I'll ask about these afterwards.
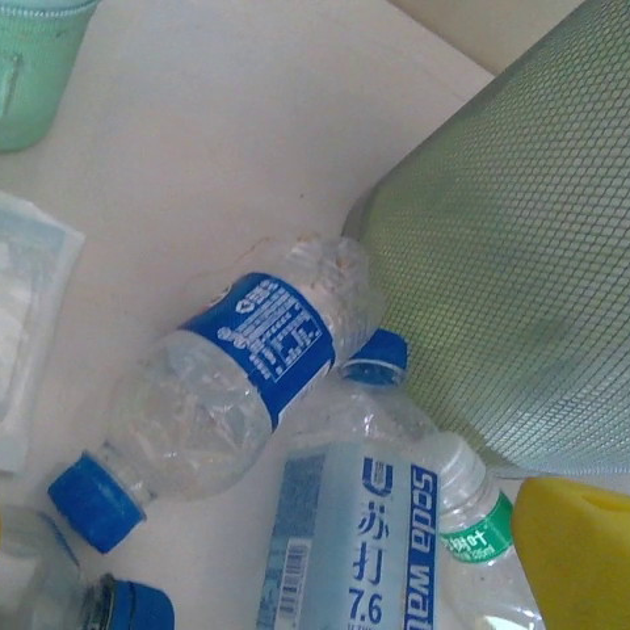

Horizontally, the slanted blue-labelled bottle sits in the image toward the left.
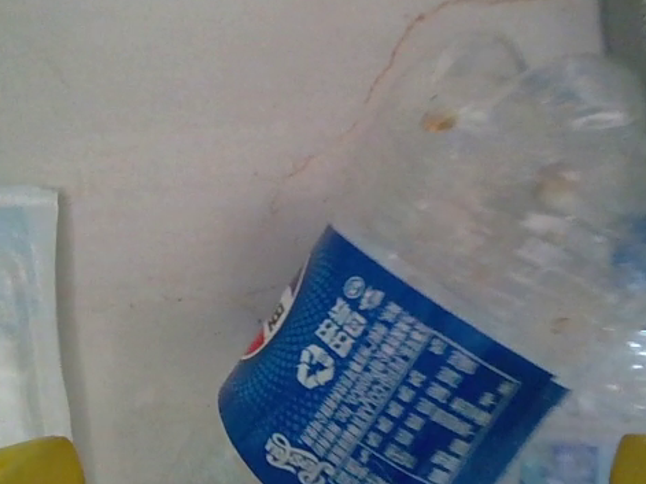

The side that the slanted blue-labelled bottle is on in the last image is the right.
